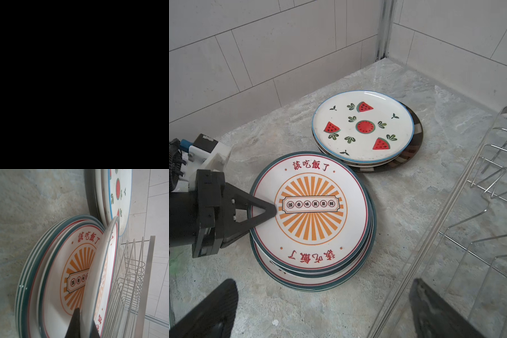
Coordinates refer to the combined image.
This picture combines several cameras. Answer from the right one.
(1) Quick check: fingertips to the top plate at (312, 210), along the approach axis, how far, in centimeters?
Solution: 19.0
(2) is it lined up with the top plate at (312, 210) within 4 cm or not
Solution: no
